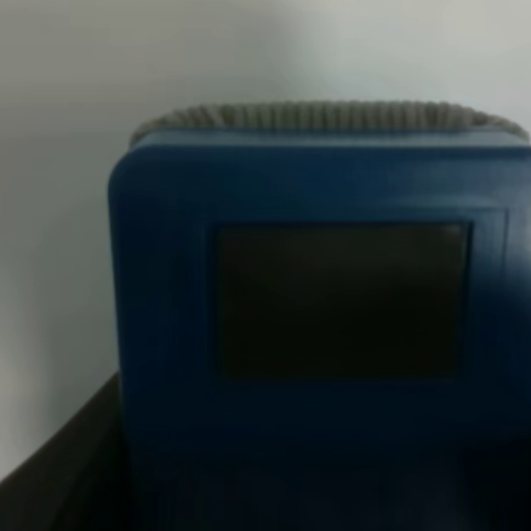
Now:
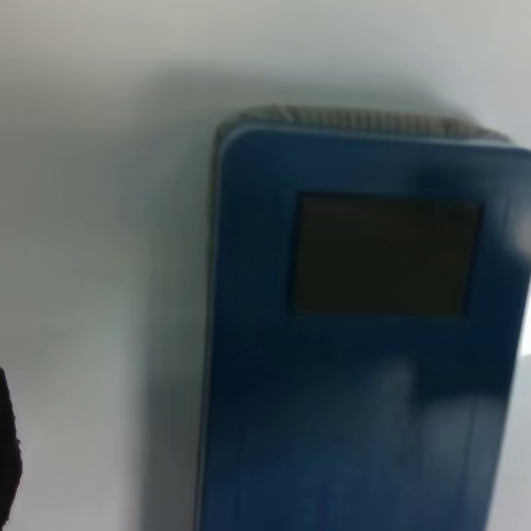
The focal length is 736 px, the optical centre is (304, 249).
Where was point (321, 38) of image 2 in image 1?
out of view
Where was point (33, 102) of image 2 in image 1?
[78, 48]
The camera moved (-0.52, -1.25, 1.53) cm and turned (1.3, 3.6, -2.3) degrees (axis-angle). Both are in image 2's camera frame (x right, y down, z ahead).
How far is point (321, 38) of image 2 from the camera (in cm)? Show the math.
In image 1: out of view, so can't triangulate
Estimated depth ≈ 13.1 cm
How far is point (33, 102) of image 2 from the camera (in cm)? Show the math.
In image 1: (78, 48)
Lens distortion: small
Corrected for the turn = (78, 48) rotated by (-1.3, -3.6, 2.3) degrees = (36, 52)
Shift in y = 52 − 102 = -50 px
Pixels from centre = 52 − 249 = -197 px
Depth = (focal length × move down − pixels from centre × move ahead) ÷ shift = (736 × (-1.25) − (-197) × 1.53) ÷ (-50) = (-920 − (-301.41)) ÷ (-50) = -618.59 ÷ (-50) = 12.4 cm
